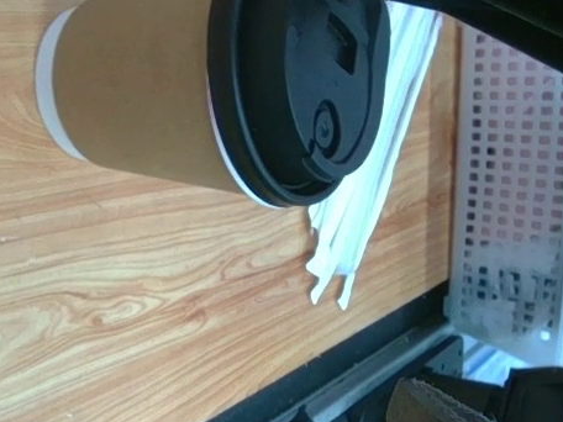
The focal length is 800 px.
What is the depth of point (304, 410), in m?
0.504
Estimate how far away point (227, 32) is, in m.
0.230
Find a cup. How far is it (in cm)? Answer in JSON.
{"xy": [212, 68], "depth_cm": 23.5}
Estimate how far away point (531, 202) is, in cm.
59.6
